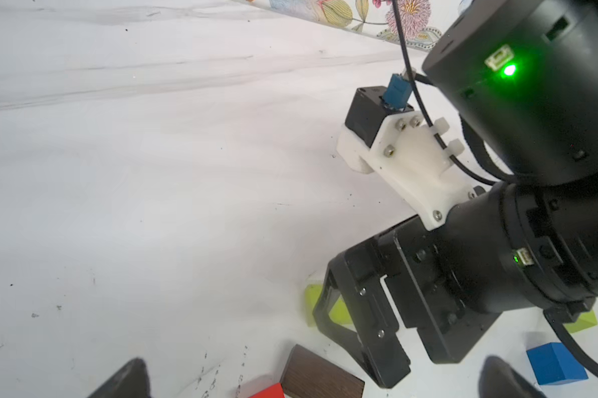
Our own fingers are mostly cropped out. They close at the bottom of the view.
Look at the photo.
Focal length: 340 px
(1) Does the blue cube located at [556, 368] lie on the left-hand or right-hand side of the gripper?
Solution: Right
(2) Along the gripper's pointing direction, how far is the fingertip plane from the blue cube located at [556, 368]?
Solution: 143 millimeters
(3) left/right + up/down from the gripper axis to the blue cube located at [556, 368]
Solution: Right by 224 millimeters / down by 191 millimeters
